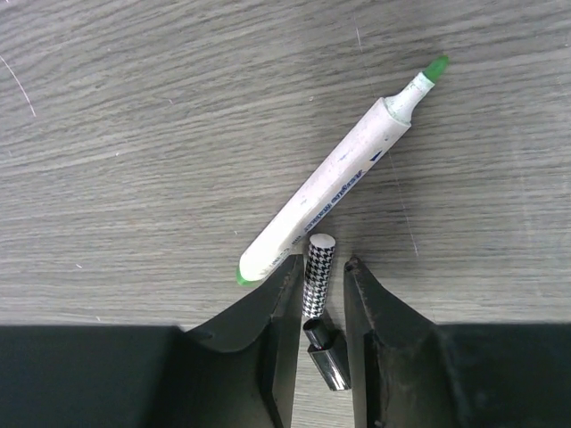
[INFO] jaw tip to the houndstooth barrel distance: 0.2 inches.
